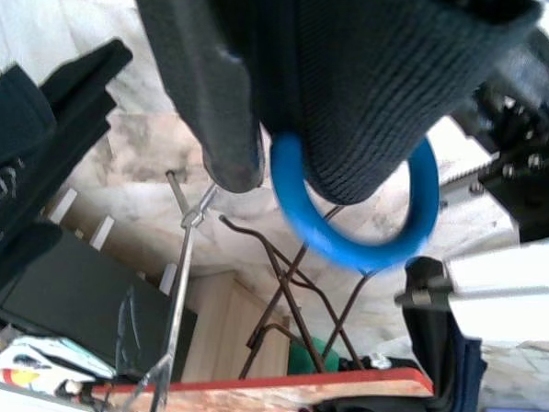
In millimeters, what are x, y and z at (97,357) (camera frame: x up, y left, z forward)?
(-510, 595, 1215)

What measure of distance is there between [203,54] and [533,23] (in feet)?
0.221

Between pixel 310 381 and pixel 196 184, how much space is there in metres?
0.794

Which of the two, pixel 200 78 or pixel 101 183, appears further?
pixel 101 183

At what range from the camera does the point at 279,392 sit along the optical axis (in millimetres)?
763

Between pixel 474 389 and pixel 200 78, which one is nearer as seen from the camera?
pixel 200 78

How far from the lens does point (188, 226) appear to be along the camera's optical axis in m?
1.008

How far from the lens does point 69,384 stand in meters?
1.398

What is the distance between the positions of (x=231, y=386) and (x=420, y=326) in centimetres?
43.9

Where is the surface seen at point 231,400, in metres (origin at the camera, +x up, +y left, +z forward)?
(-0.453, 0.101, 0.840)

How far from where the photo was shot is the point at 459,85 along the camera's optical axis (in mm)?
80

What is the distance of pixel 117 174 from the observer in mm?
1310

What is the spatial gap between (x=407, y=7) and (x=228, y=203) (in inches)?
51.71

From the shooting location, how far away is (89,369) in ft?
4.107

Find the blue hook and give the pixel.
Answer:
[364,232]

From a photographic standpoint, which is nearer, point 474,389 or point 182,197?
point 474,389

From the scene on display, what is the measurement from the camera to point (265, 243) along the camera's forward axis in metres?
1.245

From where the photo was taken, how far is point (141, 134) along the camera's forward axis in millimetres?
1157
